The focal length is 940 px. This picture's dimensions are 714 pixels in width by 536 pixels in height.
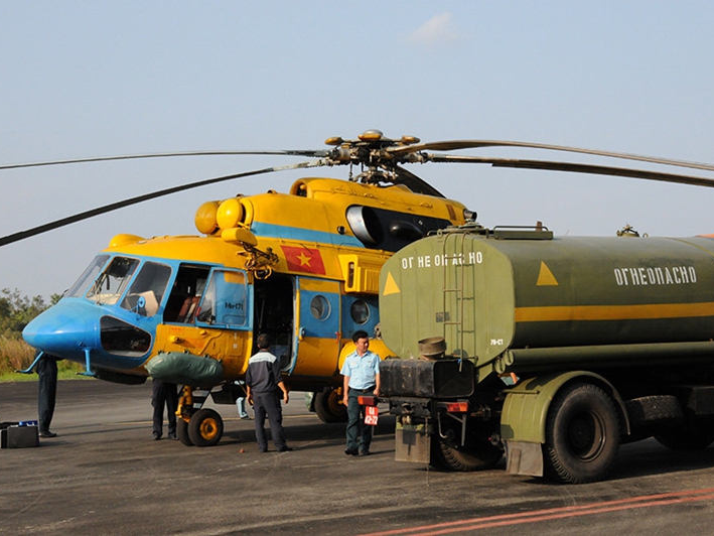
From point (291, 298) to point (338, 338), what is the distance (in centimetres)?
102

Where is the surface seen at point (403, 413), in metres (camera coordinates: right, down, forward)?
(0.55, 1.72, 11.05)

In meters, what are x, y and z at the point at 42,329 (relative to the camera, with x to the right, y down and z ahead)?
(-4.58, 0.90, 13.69)

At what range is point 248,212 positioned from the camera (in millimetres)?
14866

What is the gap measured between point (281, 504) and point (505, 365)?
3.00 metres

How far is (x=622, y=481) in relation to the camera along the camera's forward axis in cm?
1072

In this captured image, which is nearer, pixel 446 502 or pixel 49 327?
pixel 446 502

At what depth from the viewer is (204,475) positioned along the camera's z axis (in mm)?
11821

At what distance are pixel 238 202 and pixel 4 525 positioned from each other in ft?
23.6

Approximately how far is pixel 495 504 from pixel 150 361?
6111 mm

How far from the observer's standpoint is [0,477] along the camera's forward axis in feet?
39.4

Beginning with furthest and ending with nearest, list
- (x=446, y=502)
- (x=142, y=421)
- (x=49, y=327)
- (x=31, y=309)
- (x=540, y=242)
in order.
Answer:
(x=31, y=309), (x=142, y=421), (x=49, y=327), (x=540, y=242), (x=446, y=502)

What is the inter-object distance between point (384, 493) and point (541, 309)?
274 centimetres

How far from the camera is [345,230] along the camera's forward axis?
15.8 m

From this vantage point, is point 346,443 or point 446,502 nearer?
point 446,502

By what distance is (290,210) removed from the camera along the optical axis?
49.9ft

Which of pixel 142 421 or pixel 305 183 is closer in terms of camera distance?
pixel 305 183

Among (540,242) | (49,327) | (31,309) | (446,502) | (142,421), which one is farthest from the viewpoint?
(31,309)

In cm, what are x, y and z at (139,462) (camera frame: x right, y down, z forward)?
(-304, 272, 1310)

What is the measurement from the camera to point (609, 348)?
1119cm

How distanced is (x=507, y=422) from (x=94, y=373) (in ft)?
21.8

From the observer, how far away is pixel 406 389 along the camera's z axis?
10972mm

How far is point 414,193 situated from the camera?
17.1m
